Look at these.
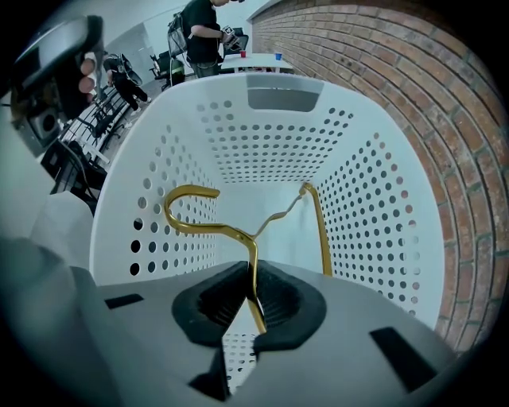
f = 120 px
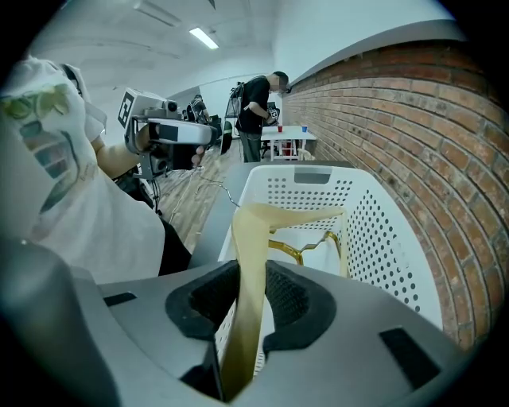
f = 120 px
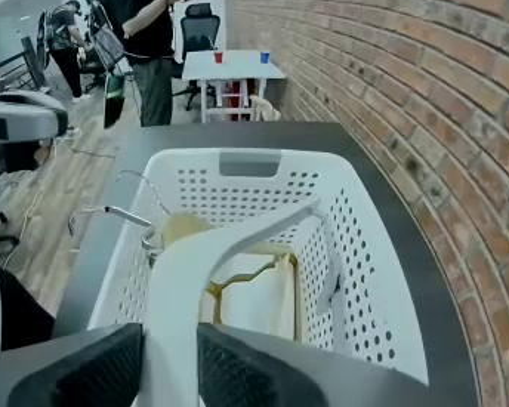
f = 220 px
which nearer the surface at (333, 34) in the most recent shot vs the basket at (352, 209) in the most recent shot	basket at (352, 209) in the most recent shot
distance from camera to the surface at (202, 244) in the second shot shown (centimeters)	36.4
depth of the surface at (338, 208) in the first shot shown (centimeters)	18.8
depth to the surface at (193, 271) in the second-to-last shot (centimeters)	7.6
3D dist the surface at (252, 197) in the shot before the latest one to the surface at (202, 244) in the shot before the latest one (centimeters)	26.1
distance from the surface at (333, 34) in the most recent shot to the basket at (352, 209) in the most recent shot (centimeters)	87.2
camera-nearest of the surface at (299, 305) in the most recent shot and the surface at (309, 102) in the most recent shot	surface at (299, 305) in the most recent shot
